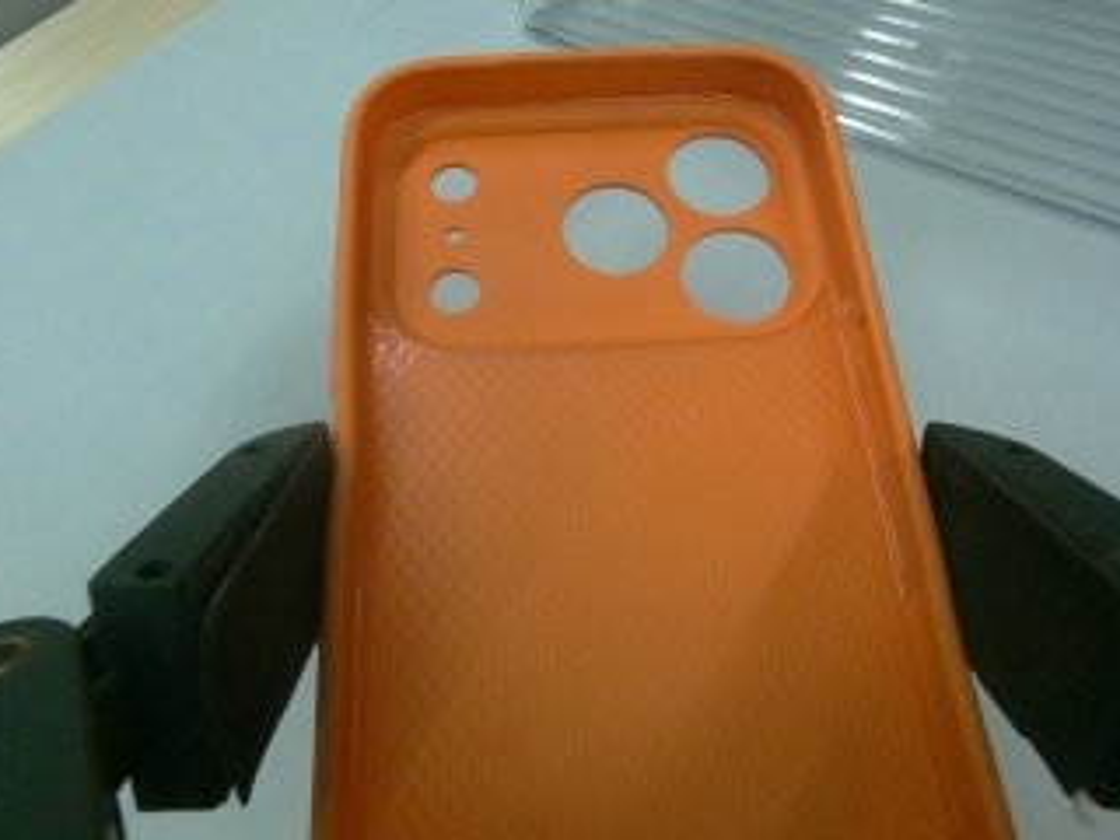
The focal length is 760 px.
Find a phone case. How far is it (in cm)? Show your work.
Location: (645, 652)
Edge pixels: (337, 442), (911, 442)
Apparent size = 911 - 337 = 574 px
Physical size: about 6.4 cm
Distance from the camera = focal length * physical size / apparent size = 760 * 6.4 / 574 = 8.5 cm
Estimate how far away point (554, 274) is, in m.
0.099
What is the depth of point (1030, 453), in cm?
7.9
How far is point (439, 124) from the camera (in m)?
0.104
